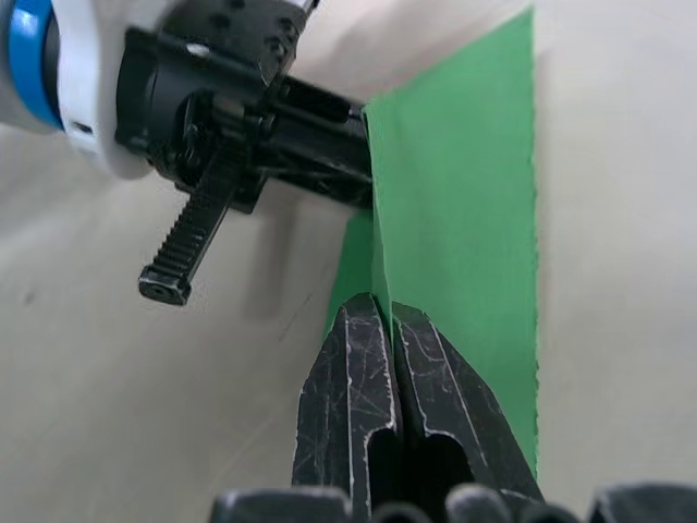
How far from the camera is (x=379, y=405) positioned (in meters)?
0.06

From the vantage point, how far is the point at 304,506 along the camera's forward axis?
4.5cm

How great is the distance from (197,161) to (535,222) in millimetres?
108

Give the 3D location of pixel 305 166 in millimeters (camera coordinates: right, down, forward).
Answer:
(-13, -27, 126)

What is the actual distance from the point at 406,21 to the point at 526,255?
13.3 centimetres

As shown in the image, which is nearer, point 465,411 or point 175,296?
point 465,411

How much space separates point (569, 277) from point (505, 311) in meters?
0.03

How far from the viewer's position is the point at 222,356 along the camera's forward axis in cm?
15.9

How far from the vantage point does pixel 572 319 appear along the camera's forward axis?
13.8 cm

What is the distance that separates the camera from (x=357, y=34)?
0.20 meters

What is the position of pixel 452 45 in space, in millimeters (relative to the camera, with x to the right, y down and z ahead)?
(46, -96, 190)

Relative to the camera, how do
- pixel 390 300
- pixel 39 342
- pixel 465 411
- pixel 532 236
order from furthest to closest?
1. pixel 39 342
2. pixel 532 236
3. pixel 390 300
4. pixel 465 411

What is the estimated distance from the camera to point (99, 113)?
10.7cm

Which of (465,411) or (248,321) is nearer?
(465,411)

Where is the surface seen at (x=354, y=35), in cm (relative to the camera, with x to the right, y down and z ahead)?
(0.2, -10.7, 20.4)

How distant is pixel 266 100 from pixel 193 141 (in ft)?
0.08

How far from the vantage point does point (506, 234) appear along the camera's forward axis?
138mm

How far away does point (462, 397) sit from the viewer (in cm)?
6.4

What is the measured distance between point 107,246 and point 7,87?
86 mm

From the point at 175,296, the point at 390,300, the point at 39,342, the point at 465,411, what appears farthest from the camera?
the point at 39,342

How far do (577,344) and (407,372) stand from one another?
93 millimetres

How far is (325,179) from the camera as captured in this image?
12.9 centimetres
